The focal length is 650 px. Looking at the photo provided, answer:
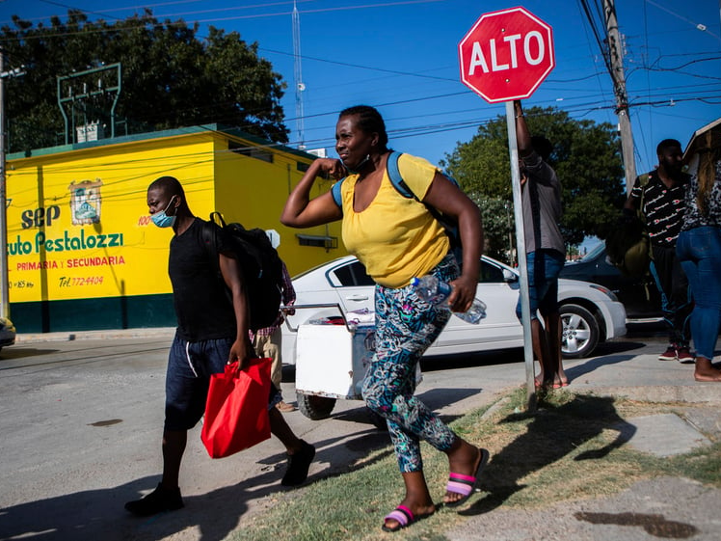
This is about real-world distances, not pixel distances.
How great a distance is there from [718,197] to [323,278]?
4637mm

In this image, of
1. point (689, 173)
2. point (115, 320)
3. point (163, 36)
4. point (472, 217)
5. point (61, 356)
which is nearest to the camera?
point (472, 217)

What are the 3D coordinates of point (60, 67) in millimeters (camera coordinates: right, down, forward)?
(-14601, -9842, 31281)

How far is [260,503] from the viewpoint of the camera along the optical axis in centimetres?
357

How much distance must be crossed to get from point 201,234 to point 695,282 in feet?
12.1

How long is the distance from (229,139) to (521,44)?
57.3 ft

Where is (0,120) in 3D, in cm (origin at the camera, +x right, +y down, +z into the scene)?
(-1170, -489, 2088)

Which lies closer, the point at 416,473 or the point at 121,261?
the point at 416,473

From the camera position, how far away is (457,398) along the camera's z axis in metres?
6.03

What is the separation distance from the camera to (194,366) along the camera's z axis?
358 cm

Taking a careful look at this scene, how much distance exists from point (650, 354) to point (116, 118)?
67.7 feet

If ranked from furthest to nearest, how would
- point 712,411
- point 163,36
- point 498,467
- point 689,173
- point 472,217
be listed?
1. point 163,36
2. point 689,173
3. point 712,411
4. point 498,467
5. point 472,217

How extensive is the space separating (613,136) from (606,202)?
4.34 metres

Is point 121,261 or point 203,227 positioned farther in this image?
point 121,261

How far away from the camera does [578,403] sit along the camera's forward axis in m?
4.37

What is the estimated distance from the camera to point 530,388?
13.8 feet

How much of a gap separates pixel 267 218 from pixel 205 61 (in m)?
13.1

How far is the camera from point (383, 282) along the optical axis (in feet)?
9.16

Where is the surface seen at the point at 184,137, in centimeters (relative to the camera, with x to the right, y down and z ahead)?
(-551, -416, 2019)

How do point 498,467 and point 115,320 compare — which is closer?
point 498,467

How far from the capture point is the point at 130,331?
18889 mm

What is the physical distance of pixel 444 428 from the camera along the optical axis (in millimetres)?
2780

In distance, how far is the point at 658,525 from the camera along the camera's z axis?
8.02ft
